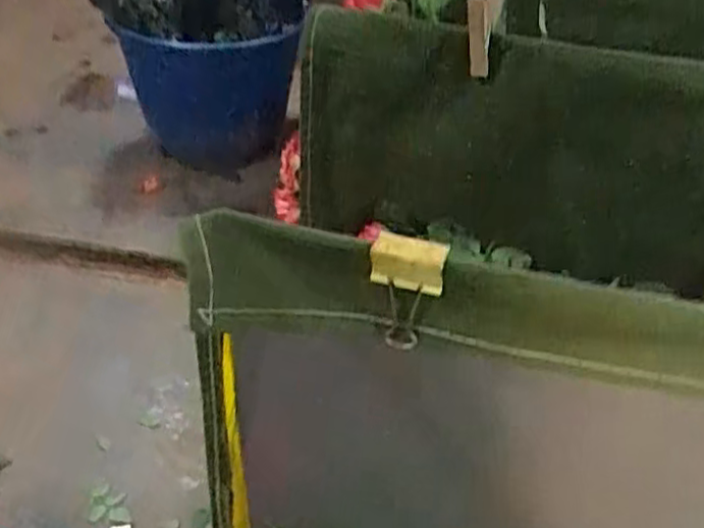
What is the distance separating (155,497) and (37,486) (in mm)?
237

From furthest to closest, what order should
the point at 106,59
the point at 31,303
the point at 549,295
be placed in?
the point at 106,59
the point at 31,303
the point at 549,295

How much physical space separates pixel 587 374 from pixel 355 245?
4.62 inches

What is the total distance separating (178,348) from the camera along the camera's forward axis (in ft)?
5.37

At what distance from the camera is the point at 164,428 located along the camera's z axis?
5.161ft

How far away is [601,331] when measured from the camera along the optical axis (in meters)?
0.31

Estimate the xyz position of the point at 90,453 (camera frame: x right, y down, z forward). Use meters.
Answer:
(-0.526, 0.380, 1.566)

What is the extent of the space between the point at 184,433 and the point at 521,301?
1347 mm

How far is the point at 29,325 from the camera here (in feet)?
5.61

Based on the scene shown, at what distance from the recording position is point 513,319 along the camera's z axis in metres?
0.32

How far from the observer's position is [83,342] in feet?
5.57

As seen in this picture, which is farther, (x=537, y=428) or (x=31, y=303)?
(x=31, y=303)

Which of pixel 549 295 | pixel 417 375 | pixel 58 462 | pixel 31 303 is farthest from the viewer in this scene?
pixel 31 303

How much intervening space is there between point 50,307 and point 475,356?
1.56 meters

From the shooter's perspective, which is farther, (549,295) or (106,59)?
(106,59)

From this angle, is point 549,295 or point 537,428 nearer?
point 549,295

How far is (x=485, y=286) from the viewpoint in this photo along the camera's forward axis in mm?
314

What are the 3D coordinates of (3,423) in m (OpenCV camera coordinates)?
(-0.710, 0.326, 1.597)

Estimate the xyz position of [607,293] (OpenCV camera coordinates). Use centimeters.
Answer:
(10.0, 1.1, 29.5)

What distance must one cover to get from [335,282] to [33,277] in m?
1.56

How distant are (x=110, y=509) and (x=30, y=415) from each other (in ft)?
0.92

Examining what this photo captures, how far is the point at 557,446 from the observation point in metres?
0.40

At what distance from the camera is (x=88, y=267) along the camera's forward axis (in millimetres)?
1921
